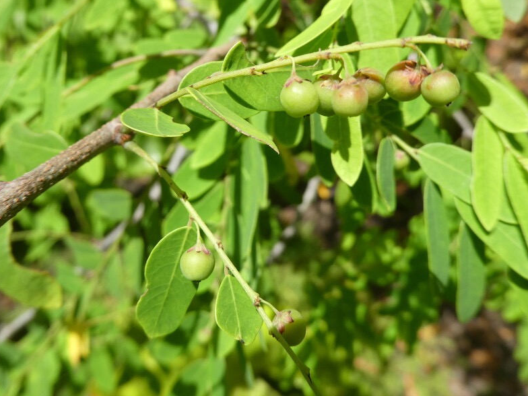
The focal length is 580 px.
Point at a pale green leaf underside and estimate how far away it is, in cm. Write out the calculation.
Pixel: (166, 285)
Edges: (155, 336), (178, 228)
Apparent span = √((178 − 155)² + (336 − 228)²) = 110 px
Actual span ≈ 2.2 cm
Depth = focal length × actual span / apparent span = 580 × 2.2 / 110 = 11.6 cm
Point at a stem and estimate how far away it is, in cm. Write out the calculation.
Pixel: (317, 56)
Edges: (157, 104), (466, 40)
Apparent span = √((466 − 157)² + (104 − 40)²) = 316 px
Actual span ≈ 5.6 cm
Depth = focal length × actual span / apparent span = 580 × 5.6 / 316 = 10.3 cm
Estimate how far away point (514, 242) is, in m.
0.136
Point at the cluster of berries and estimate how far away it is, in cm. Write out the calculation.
Pixel: (367, 90)
Edges: (280, 99), (458, 81)
Apparent span = √((458 − 280)² + (99 − 81)²) = 179 px
Actual span ≈ 3.2 cm
Depth = focal length × actual span / apparent span = 580 × 3.2 / 179 = 10.4 cm
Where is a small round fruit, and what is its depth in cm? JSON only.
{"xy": [299, 97], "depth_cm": 9.9}
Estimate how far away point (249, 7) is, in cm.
15.7
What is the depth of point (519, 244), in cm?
13.5
